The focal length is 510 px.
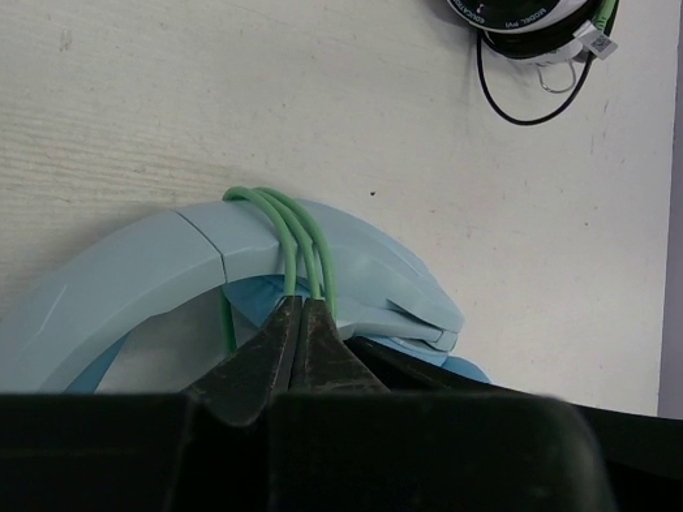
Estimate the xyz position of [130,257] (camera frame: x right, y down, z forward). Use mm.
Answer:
(-59, 0, 141)

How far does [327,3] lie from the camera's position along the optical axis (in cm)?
26.3

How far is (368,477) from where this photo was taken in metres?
0.031

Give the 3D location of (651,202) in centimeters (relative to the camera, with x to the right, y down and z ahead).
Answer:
(32.5, -5.6, 54.4)

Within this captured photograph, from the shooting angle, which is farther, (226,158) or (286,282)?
(226,158)

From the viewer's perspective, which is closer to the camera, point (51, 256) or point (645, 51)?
point (51, 256)

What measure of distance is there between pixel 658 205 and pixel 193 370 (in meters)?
0.535

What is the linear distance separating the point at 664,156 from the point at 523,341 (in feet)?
1.037

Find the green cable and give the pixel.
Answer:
(290, 214)

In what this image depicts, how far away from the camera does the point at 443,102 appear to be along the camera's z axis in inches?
12.79

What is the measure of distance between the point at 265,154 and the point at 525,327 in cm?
26.0

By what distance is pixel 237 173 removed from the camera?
237 millimetres

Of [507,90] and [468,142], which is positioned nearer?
[468,142]

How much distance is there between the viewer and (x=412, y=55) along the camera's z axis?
1.000 ft

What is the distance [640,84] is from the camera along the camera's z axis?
511mm

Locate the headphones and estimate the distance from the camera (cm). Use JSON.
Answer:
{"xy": [112, 279], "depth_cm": 13.6}

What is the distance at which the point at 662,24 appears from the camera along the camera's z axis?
1.765 ft

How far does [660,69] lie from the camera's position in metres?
0.540
